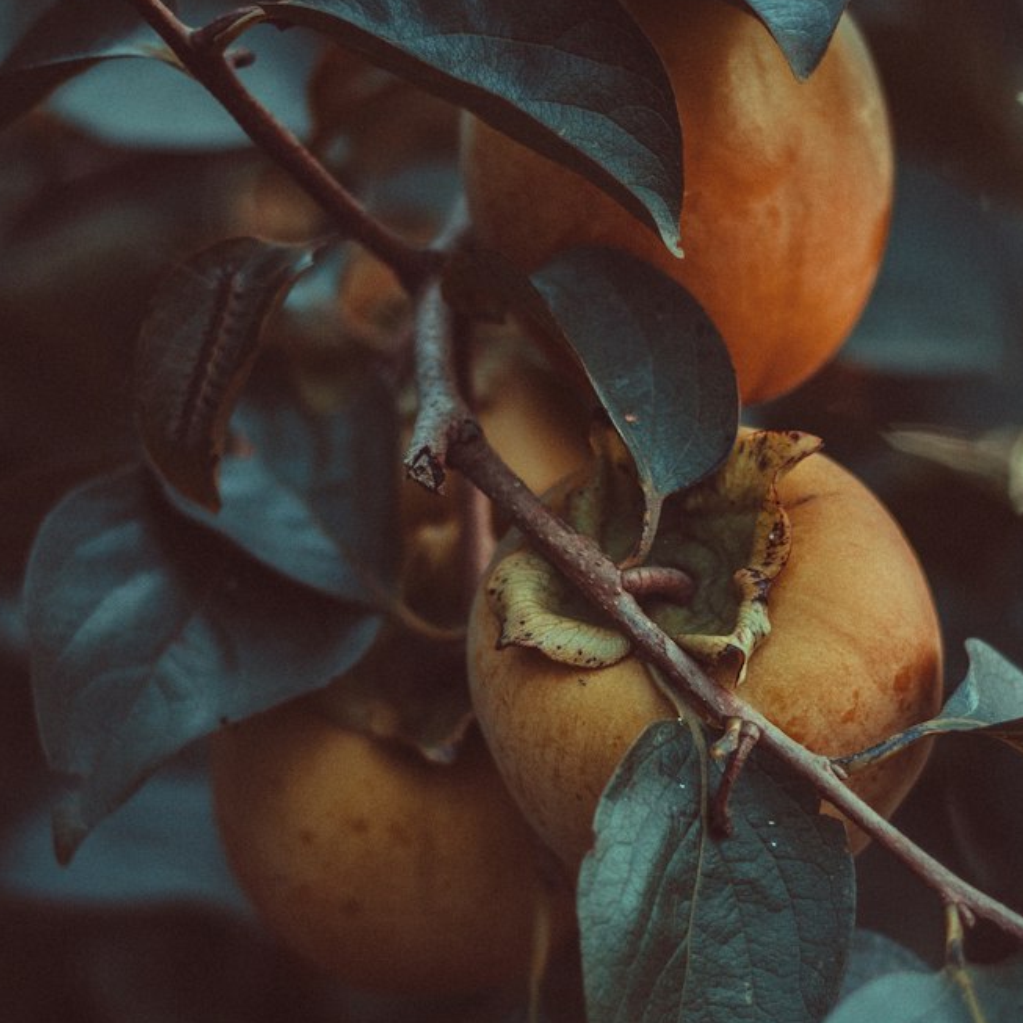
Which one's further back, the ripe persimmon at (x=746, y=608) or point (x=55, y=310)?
Point (x=55, y=310), by depth.
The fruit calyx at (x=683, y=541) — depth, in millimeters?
Roughly 366 millimeters.
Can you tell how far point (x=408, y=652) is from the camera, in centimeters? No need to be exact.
Close to 40 centimeters.
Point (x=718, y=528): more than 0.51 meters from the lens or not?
No
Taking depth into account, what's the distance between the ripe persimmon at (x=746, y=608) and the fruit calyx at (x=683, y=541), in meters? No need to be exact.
Best guess: 0.03 meters.
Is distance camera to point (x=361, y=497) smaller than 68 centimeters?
Yes
